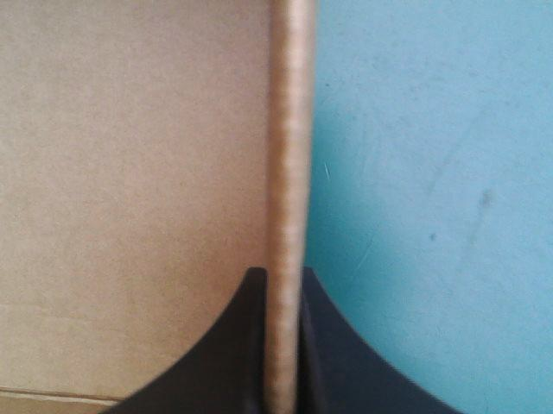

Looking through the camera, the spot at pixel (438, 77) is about 0.262 m away.
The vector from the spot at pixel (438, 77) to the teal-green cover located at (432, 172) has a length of 0.059 m.
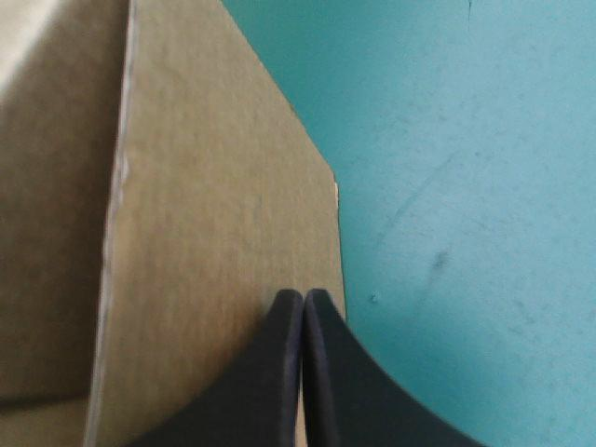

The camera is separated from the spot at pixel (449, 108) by 0.248 m.
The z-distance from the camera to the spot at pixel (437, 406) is 0.217 m.
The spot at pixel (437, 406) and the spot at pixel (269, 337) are 0.159 m apart.
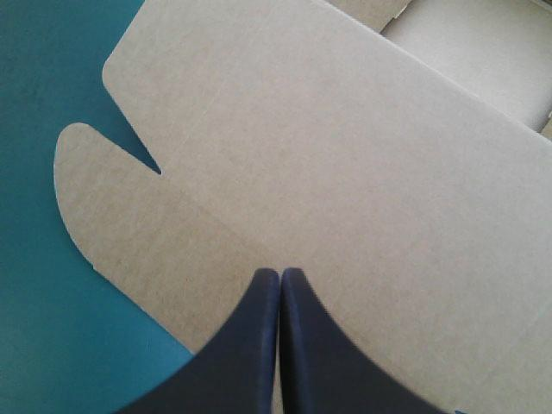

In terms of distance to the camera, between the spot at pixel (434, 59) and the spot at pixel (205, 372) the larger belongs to the spot at pixel (434, 59).
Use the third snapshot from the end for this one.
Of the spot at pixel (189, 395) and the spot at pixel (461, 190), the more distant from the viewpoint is the spot at pixel (461, 190).
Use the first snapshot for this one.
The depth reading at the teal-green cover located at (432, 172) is 0.260 m.
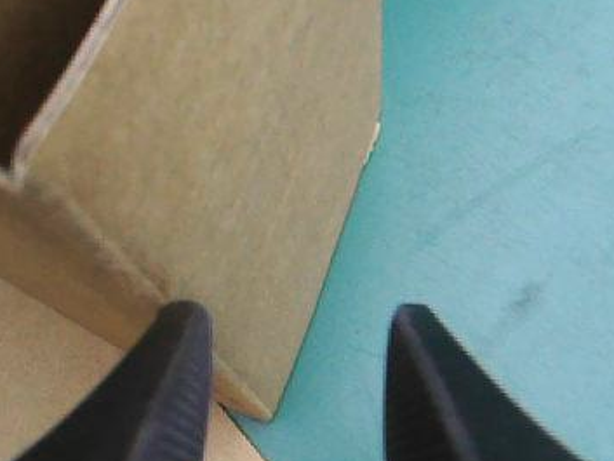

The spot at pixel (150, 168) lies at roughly 0.105 m from the camera.
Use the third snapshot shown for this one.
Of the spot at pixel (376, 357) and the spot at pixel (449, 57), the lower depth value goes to the spot at pixel (376, 357).
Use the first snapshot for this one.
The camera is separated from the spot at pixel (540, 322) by 0.246 m.
